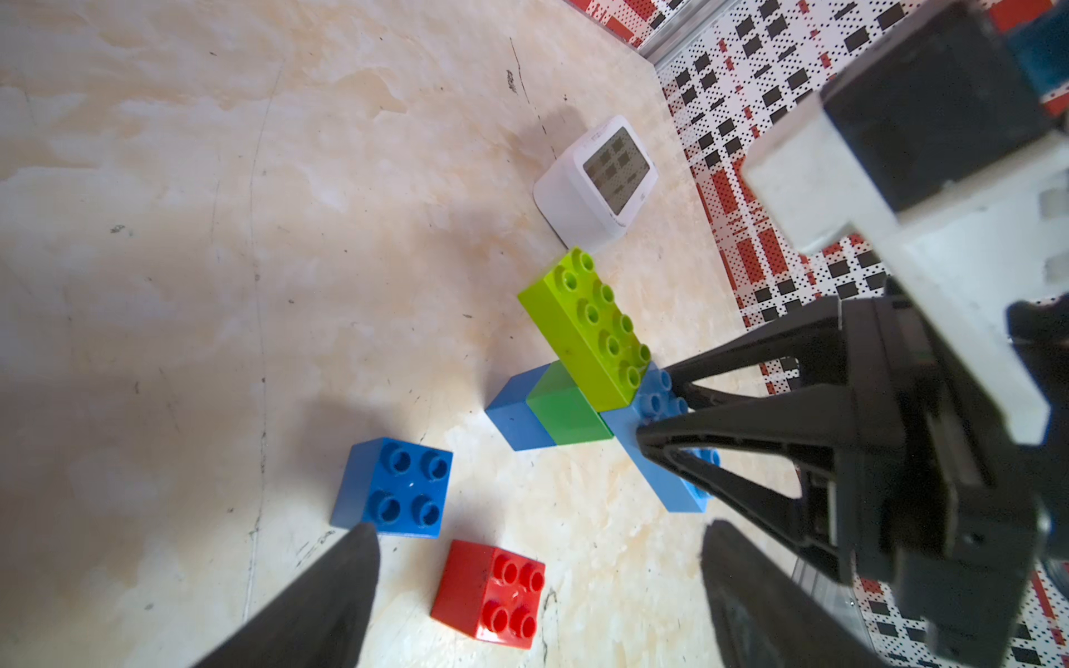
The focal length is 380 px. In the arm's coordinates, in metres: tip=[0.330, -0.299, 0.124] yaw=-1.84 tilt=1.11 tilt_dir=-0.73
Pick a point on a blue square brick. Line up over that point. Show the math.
Blue square brick: at (395, 481)
Where the gripper would land: (415, 538)
Offset right in the image ≈ -0.010 m
Offset up in the image ≈ 0.019 m
Image right, in the arm's axes = (cos(yaw), sin(yaw)) = (cos(-1.84), sin(-1.84)) = (-0.266, -0.964)
Image up, in the arm's axes = (-sin(yaw), cos(yaw)) = (0.964, -0.266)
Move = offset right · image right + offset up · image up = -0.010 · (-0.266, -0.964) + 0.019 · (0.964, -0.266) = (0.021, 0.005) m
New position = tip + move = (0.330, -0.299) + (0.021, 0.005) = (0.351, -0.294) m
Distance to move = √(0.021² + 0.005²) = 0.022 m
Lined up already (within 0.02 m)? 0.022 ≥ 0.02, so no
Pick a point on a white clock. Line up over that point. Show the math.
White clock: at (596, 186)
Where the gripper would land: (415, 538)
Offset right in the image ≈ 0.103 m
Offset up in the image ≈ 0.225 m
Image right, in the arm's axes = (cos(yaw), sin(yaw)) = (cos(-1.84), sin(-1.84)) = (-0.266, -0.964)
Image up, in the arm's axes = (-sin(yaw), cos(yaw)) = (0.964, -0.266)
Move = offset right · image right + offset up · image up = 0.103 · (-0.266, -0.964) + 0.225 · (0.964, -0.266) = (0.190, -0.159) m
New position = tip + move = (0.330, -0.299) + (0.190, -0.159) = (0.520, -0.458) m
Distance to move = √(0.190² + (-0.159)²) = 0.248 m
Lined up already (within 0.02 m)? 0.248 ≥ 0.02, so no
